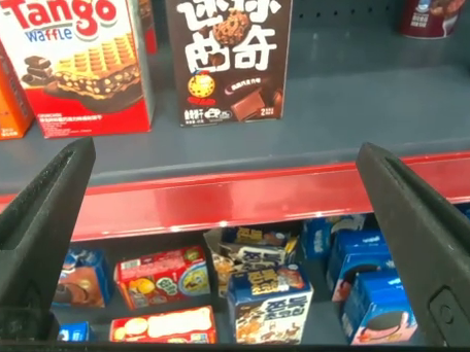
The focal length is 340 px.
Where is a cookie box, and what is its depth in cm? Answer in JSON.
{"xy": [224, 47], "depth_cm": 26.0}
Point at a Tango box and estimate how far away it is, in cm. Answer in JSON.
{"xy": [80, 54], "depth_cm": 25.7}
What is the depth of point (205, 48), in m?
0.26
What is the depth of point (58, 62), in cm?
26.1
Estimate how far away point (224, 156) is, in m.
0.27
